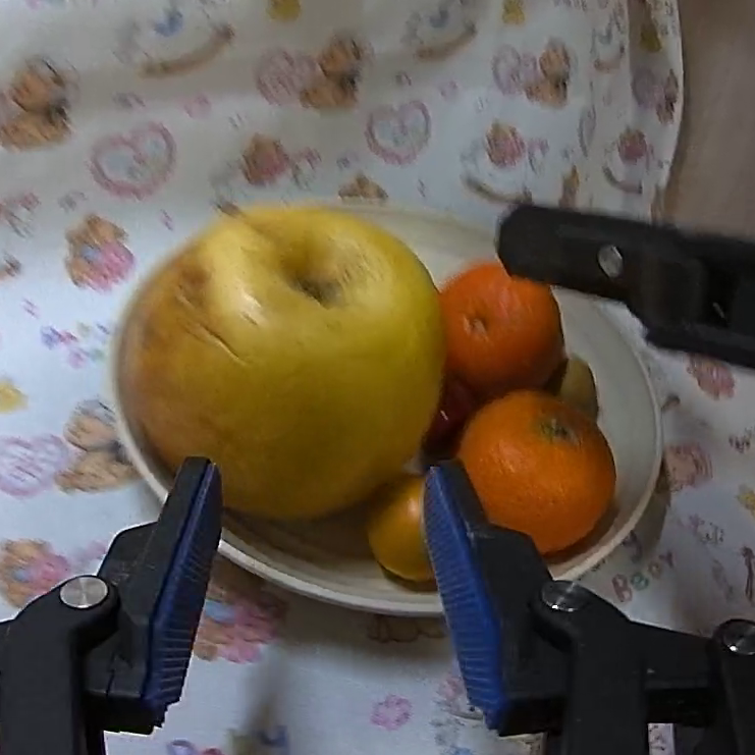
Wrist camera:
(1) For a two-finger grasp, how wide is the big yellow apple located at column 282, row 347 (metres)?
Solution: It measures about 0.087 metres.
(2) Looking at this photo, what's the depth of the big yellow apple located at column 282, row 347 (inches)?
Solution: Maybe 5.6 inches.
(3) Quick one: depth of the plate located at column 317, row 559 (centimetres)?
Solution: Estimated at 17.0 centimetres.
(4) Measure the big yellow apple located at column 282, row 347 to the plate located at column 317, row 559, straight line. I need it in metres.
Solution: It comes to 0.070 metres.
